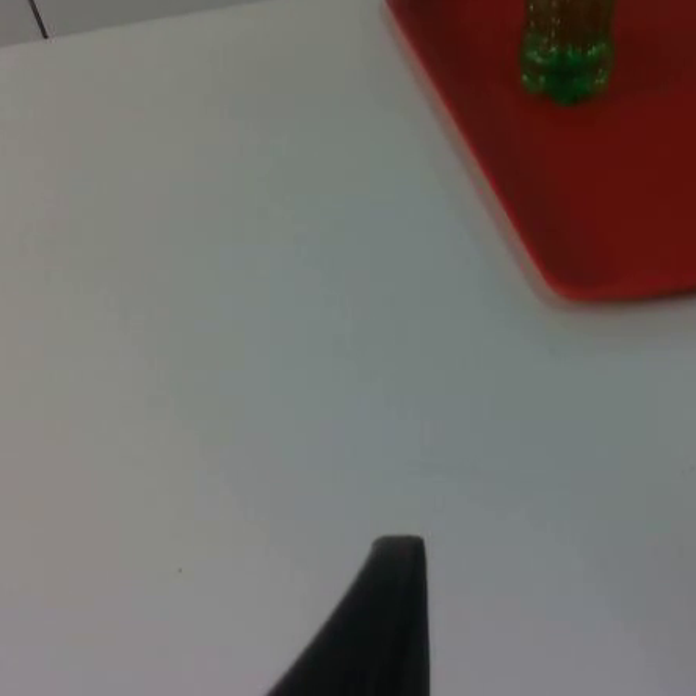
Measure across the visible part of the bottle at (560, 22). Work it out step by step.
Actual size ~ 5.2 cm
Edges: (525, 22), (609, 24)
Apparent size = sqrt((609 - 525)**2 + (24 - 22)**2) = 84 px
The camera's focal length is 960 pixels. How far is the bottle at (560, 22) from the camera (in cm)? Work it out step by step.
Depth = focal length * actual size / apparent size = 960 * 5.2 / 84 = 59.4 cm
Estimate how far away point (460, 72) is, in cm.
65.2
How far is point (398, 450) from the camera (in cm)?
46.3
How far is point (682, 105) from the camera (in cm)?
62.5
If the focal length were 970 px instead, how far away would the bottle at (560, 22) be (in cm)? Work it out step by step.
Depth = focal length * actual size / apparent size = 970 * 5.2 / 84 = 60.0 cm
